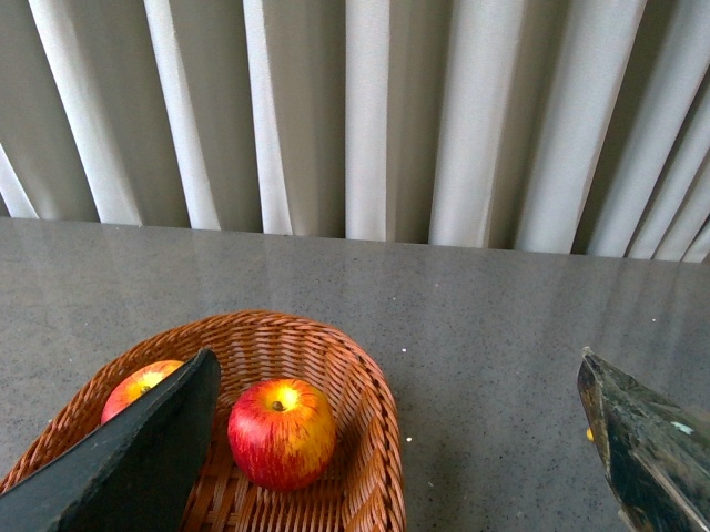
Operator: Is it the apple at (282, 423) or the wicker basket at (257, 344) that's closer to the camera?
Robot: the apple
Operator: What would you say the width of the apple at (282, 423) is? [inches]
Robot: 2.9 in
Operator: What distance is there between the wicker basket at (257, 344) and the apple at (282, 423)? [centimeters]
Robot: 13.1 cm
